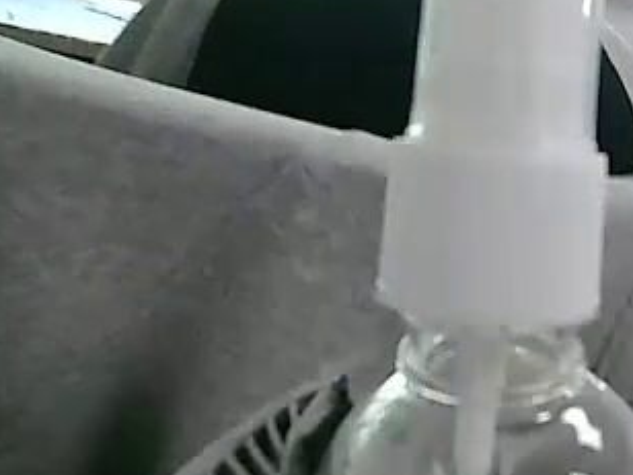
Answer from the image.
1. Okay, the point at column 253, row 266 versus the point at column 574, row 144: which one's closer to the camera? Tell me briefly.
Looks like the point at column 574, row 144.
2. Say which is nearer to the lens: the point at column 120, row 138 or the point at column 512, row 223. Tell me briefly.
The point at column 512, row 223 is nearer the lens.
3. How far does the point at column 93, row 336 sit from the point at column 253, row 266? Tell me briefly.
I get 3.5 inches.
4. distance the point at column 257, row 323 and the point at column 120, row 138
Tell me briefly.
Close to 4.1 inches.
